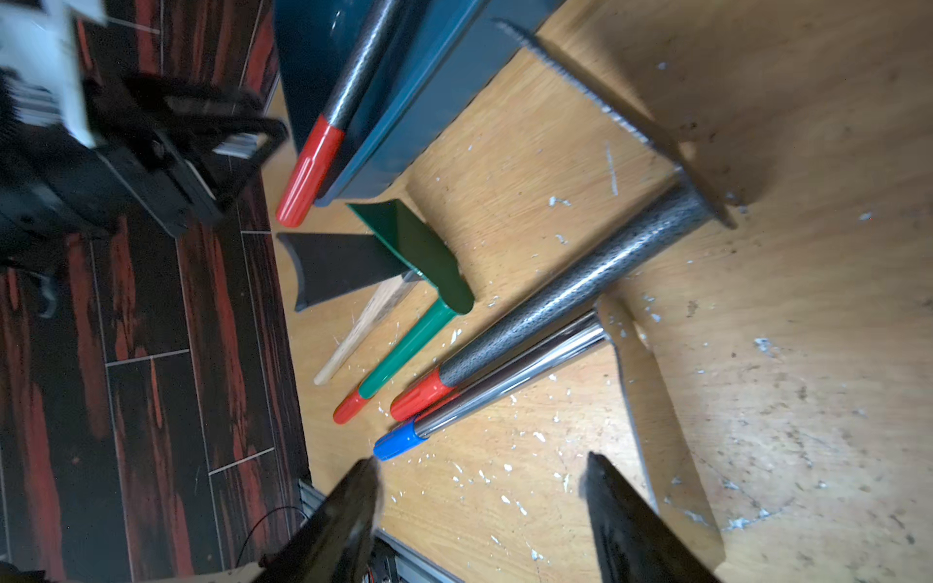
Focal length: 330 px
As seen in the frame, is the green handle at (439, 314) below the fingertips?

Nope.

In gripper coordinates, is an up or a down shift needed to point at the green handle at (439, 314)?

Down.

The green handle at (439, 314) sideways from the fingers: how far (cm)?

Left: 3.1 centimetres.

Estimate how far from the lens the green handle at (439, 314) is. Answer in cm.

~28.6 centimetres.

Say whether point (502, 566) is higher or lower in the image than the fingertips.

Lower.

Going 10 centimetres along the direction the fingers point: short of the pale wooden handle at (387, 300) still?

Yep.

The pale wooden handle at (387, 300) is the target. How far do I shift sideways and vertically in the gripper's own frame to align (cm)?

Left: 9.3 centimetres, down: 7.7 centimetres.

